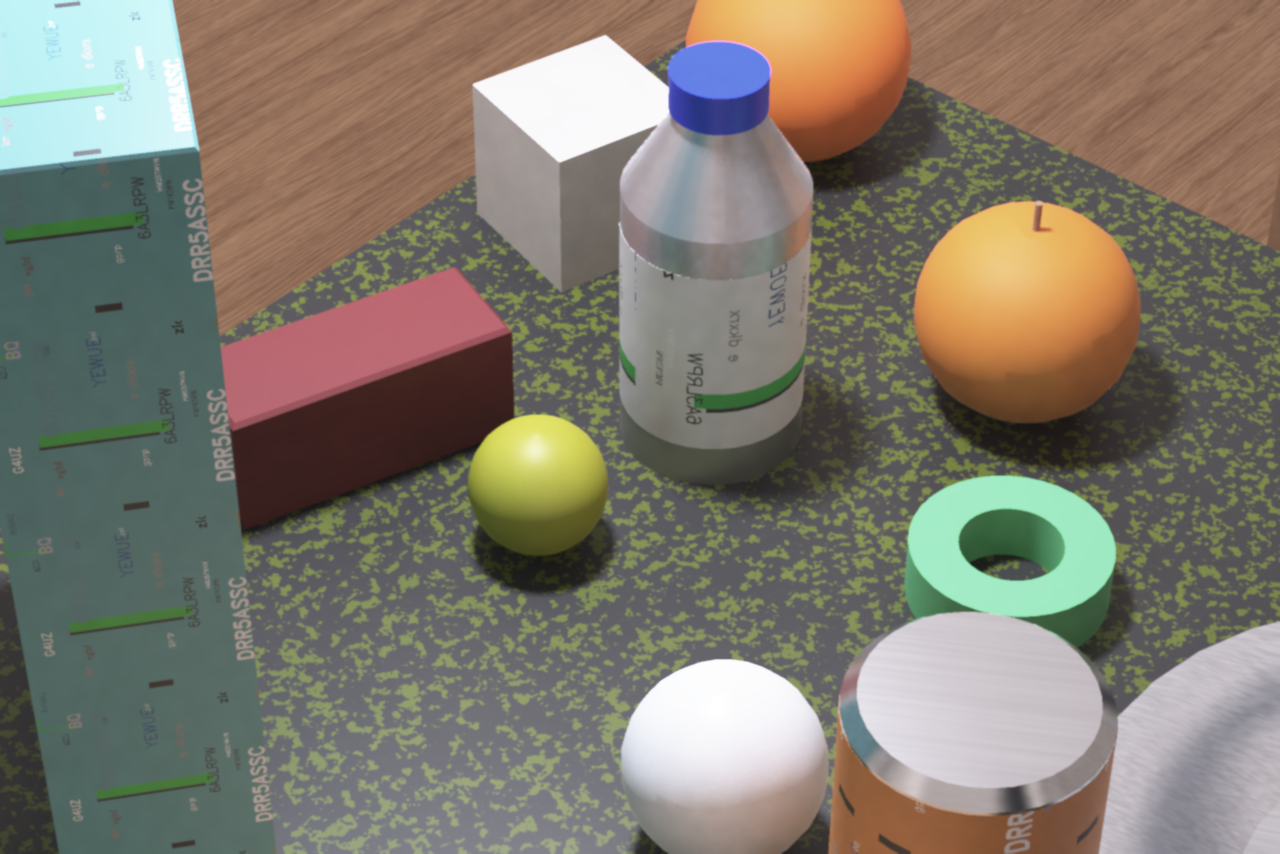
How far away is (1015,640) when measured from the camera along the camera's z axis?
732 mm

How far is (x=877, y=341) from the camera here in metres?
1.013

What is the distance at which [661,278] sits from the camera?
0.910 meters

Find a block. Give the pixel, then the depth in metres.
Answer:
(364, 393), 0.931 metres

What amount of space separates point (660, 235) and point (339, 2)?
78.03 inches

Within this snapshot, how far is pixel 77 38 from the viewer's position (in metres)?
0.644

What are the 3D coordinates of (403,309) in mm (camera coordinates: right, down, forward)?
(-74, -37, 955)

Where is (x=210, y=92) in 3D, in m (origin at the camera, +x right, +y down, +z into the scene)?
(-0.385, -0.299, 2.719)

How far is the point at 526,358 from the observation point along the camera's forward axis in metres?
1.005

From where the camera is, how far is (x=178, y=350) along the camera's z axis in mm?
646

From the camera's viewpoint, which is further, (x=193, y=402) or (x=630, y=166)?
(x=630, y=166)

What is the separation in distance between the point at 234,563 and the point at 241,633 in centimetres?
2.2

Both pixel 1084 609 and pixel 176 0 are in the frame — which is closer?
pixel 1084 609

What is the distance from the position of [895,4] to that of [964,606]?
0.264 meters

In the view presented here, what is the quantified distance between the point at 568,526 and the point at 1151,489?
18.9 centimetres

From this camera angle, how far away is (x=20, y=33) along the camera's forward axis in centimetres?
64.5

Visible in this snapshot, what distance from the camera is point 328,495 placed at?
0.949 m

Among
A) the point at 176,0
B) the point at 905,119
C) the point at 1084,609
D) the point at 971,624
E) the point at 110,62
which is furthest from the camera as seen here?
the point at 176,0

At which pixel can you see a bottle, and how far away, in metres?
(714, 277), 0.904 metres
